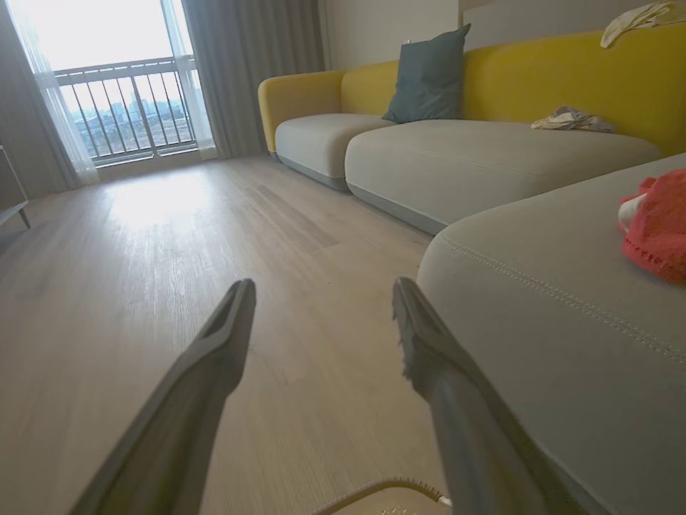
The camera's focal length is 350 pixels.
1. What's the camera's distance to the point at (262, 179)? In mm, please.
2436 millimeters
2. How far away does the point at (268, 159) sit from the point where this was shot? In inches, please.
121.1 inches
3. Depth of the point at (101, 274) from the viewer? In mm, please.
1358 millimeters
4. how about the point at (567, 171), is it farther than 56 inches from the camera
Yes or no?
no
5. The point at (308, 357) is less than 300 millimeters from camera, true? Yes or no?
no
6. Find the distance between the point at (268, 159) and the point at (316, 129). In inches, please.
46.8 inches
